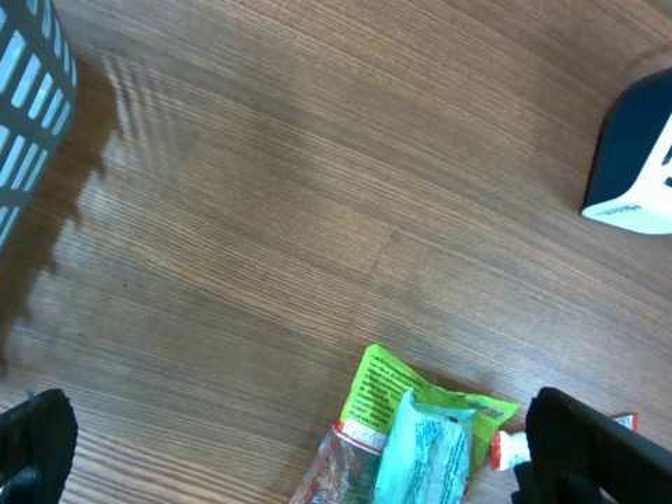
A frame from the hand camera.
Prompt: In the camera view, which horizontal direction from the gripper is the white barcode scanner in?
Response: Right

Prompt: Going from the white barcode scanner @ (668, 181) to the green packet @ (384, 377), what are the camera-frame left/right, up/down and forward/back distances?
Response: 21 cm left, 14 cm down, 1 cm forward

